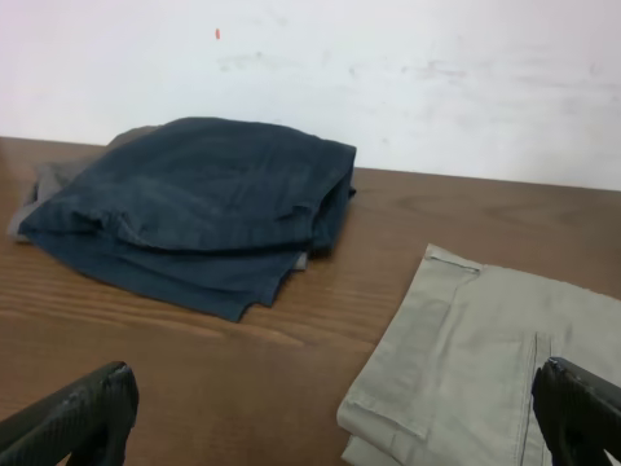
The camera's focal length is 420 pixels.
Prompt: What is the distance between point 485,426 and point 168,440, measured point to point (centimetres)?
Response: Roughly 20 centimetres.

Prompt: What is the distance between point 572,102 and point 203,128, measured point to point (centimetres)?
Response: Roughly 47 centimetres.

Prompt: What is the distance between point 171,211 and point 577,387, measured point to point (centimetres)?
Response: Roughly 37 centimetres.

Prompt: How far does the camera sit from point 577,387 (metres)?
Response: Roughly 0.08 metres.

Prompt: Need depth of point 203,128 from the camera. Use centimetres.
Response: Roughly 52 centimetres.

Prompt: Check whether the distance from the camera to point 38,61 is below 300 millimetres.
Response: Nope.

